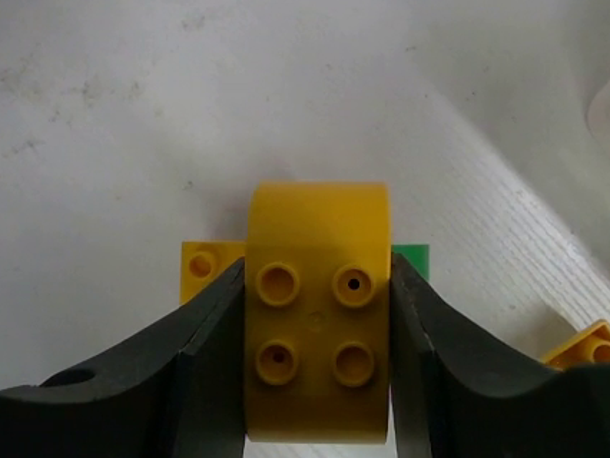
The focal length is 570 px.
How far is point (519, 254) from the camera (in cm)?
20.6
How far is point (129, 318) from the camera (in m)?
0.212
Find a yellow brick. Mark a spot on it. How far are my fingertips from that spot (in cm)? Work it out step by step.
Where the fingertips would meet: pixel (322, 267), depth: about 14.9 cm
Yellow brick: pixel (318, 236), depth: about 12.2 cm
Forward = object depth - fingertip depth = 12.2 - 14.9 = -2.7 cm
Right of the fingertips: about 0.0 cm
Down from the fingertips: about -1.0 cm
Straight-line distance = sqrt(forward^2 + right^2 + down^2) = sqrt((-2.7)^2 + 0.0^2 + (-1.0)^2) = 2.9 cm
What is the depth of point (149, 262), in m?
0.214
